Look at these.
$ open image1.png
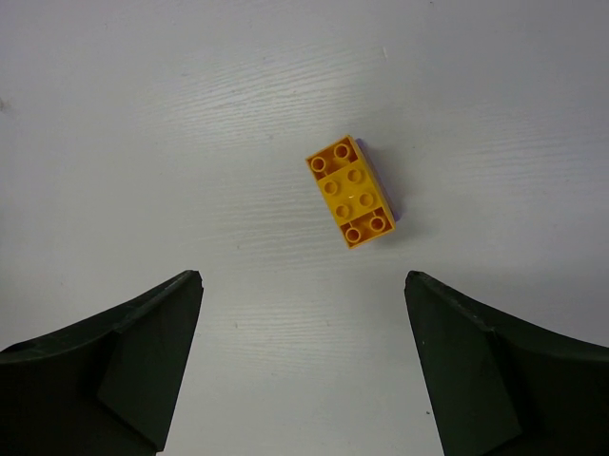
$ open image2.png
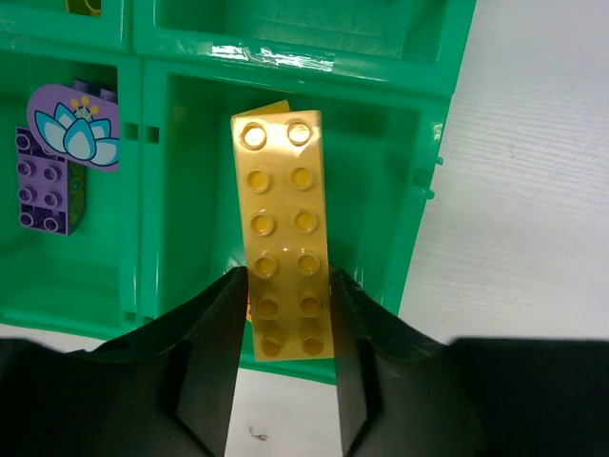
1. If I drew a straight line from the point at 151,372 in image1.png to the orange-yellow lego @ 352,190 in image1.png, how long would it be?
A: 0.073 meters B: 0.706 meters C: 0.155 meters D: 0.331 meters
C
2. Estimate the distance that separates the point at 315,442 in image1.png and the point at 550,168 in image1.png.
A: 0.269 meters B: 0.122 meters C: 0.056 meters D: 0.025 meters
A
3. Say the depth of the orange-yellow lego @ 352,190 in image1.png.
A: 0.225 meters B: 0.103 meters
A
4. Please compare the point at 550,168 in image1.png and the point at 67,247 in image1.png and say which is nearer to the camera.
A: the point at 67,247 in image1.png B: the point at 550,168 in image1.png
B
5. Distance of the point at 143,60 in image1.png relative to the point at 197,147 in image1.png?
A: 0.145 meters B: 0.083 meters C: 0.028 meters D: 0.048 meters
B
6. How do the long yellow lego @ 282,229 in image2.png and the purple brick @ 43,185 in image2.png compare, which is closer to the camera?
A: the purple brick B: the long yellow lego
B
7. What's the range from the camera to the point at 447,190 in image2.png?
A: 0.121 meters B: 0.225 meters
B
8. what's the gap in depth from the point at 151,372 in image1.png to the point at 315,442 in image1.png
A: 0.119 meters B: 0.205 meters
B
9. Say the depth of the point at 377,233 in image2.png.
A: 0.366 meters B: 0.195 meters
B
